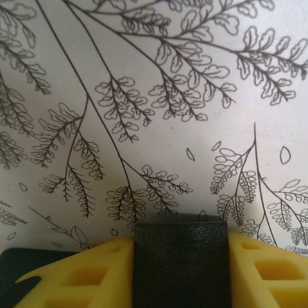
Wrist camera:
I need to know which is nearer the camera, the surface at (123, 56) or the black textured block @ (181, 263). the surface at (123, 56)
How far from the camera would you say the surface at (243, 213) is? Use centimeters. roughly 8.7 centimeters
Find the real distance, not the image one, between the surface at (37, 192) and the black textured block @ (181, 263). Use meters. roughly 0.056 meters
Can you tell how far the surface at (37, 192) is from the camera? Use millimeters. roughly 93 millimeters
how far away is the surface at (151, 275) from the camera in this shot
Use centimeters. roughly 8.0 centimeters
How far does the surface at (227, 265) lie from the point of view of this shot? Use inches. roughly 3.1 inches
